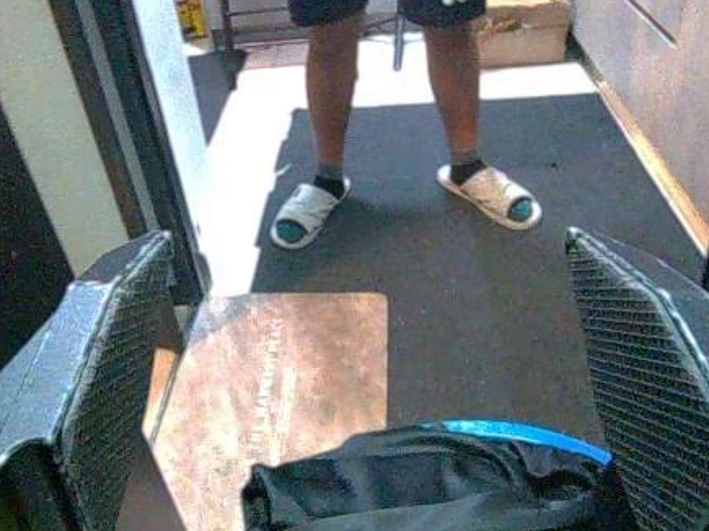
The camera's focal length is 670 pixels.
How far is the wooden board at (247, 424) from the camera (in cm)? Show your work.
Physical span ≈ 36.1 cm
Endpoints: (162, 424), (385, 424)
Span in the image = 385 − 162 = 223 px
Depth = focal length × physical span ÷ span in the image = 670 × 36.1 ÷ 223 = 108.5 cm
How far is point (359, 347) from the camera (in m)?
1.180
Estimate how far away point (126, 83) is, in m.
1.070
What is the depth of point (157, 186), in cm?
117.5
